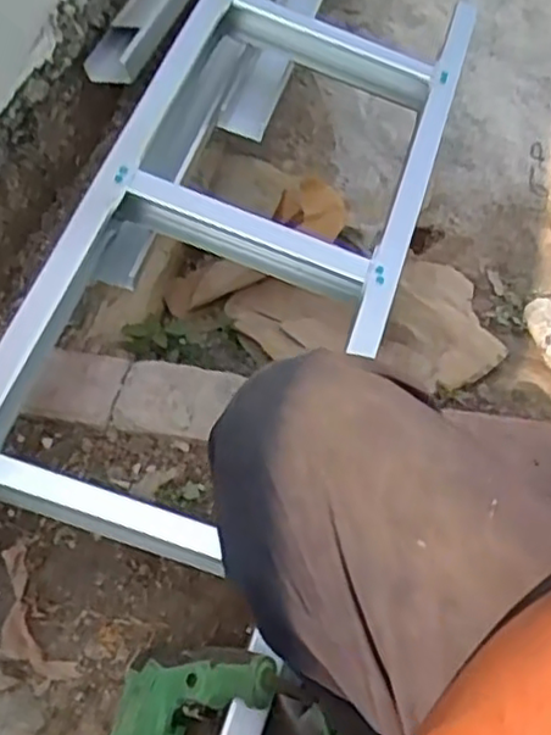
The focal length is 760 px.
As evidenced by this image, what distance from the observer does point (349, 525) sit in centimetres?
40.2

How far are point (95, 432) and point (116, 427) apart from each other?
2.7 cm

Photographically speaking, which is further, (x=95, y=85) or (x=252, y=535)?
(x=95, y=85)

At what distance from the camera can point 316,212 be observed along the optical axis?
1.344 metres

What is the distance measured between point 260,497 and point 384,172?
1221mm

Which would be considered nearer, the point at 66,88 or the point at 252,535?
the point at 252,535

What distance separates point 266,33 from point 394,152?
0.453 meters

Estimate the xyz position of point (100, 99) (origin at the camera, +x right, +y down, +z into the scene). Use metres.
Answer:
(-0.287, -0.441, 1.260)

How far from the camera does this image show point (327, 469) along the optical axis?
1.347 ft

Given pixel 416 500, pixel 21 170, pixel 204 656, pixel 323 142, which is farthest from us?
pixel 323 142

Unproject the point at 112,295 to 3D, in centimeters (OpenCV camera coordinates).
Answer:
(-26.3, -11.7, 125.0)

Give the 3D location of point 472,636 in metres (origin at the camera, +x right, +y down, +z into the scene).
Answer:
(0.101, 0.138, 0.387)

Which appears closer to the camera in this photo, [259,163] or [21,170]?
[21,170]

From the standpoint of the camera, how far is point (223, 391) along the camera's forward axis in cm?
101.3

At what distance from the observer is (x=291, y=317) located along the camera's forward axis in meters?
1.299

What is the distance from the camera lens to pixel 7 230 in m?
1.158

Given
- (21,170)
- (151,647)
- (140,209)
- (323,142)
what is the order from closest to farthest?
(151,647)
(140,209)
(21,170)
(323,142)

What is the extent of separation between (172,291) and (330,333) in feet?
1.027

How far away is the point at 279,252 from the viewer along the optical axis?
99.6 centimetres

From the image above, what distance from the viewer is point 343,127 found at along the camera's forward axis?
1.578 meters

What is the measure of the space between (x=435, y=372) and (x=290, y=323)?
0.882 ft

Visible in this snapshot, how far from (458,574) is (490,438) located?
57.3 centimetres

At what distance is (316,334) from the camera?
128.6cm
